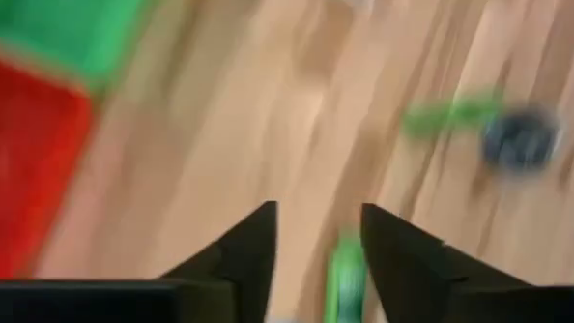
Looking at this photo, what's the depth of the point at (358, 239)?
approx. 31.0 centimeters
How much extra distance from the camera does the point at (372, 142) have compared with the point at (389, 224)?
approx. 22.9 centimeters
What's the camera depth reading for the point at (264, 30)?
approx. 29.5 centimeters
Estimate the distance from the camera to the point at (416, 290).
approx. 6.9 centimeters
